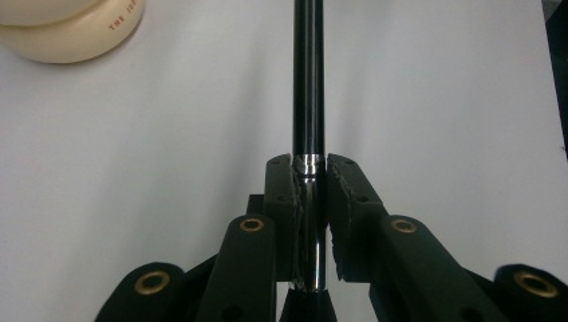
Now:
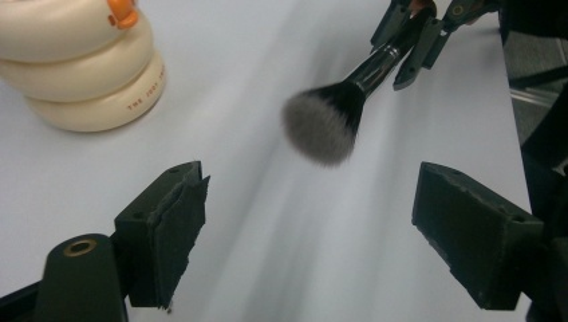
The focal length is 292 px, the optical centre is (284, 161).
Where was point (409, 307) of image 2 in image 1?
[433, 203]
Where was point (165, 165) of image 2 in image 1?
[164, 90]
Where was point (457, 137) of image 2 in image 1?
[476, 28]
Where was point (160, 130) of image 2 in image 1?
[150, 53]
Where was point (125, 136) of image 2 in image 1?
[113, 63]
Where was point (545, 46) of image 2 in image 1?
out of view
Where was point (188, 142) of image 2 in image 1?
[184, 63]
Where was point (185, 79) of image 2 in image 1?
out of view
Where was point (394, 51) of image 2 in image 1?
moved
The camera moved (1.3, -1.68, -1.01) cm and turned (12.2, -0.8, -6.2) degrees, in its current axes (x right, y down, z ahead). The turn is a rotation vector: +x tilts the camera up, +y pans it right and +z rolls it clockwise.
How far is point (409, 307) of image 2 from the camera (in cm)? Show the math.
Match in image 1: (433, 203)
Lens distortion: small
Without the rotation = (433, 203) rotated by (-12.2, 0.8, 6.2) degrees = (438, 288)
Shift in x = 438 - 409 = 29 px
Pixels from centre = 438 - 284 = 154 px
Depth = (focal length * move right - pixels from centre * move ahead) / shift = (292 * 1.3 - 154 * (-1.01)) / 29 = (379.6 - (-155.54)) / 29 = 535.14 / 29 = 18.5 cm
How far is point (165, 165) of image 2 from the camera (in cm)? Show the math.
Match in image 1: (164, 90)
Lens distortion: small
Without the rotation = (164, 90) rotated by (-12.2, 0.8, 6.2) degrees = (177, 142)
Shift in y = 142 - 165 = -23 px
Pixels from centre = 142 - 161 = -19 px
Depth = (focal length * move down - pixels from centre * move ahead) / shift = (292 * (-1.68) - (-19) * (-1.01)) / (-23) = (-490.56 - 19.19) / (-23) = -509.75 / (-23) = 22.2 cm
